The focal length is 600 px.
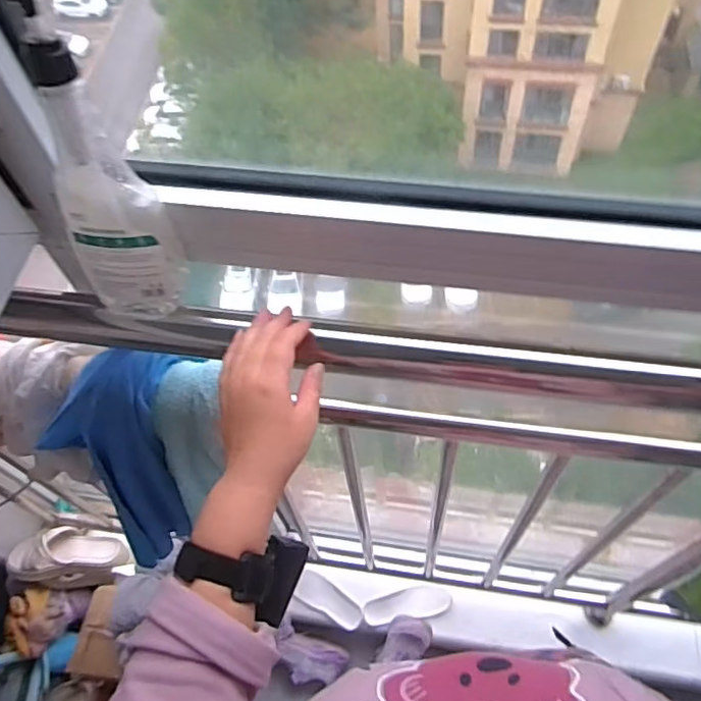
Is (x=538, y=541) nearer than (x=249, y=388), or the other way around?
(x=249, y=388)

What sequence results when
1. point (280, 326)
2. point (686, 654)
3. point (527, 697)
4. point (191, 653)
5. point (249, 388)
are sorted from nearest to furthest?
point (527, 697) < point (191, 653) < point (249, 388) < point (280, 326) < point (686, 654)

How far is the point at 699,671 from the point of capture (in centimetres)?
125.7

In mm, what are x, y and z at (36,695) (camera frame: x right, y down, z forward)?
(-727, 798, 1372)

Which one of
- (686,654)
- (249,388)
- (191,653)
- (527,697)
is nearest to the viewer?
(527,697)

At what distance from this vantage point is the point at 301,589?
140.1cm

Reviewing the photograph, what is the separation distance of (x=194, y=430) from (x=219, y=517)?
0.256 meters

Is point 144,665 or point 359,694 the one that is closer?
point 359,694

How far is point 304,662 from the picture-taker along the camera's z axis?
4.407 feet

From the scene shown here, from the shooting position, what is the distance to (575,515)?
51.02 inches

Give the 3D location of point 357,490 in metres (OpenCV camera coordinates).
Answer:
(0.010, 0.210, 0.885)

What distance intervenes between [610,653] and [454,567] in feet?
1.468

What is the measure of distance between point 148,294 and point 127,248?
0.050 metres

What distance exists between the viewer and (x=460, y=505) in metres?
1.470

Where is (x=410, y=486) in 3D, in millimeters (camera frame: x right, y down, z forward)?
(160, 366, 1586)

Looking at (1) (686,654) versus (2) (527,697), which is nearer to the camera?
(2) (527,697)

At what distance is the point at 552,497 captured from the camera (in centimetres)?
131.8

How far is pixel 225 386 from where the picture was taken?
50.6cm

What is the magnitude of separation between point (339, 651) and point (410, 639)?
0.638 ft

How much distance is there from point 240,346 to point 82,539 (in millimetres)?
1198

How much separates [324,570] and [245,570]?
1.024 metres

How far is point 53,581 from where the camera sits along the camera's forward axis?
4.674 feet

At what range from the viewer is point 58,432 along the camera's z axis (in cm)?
68.7
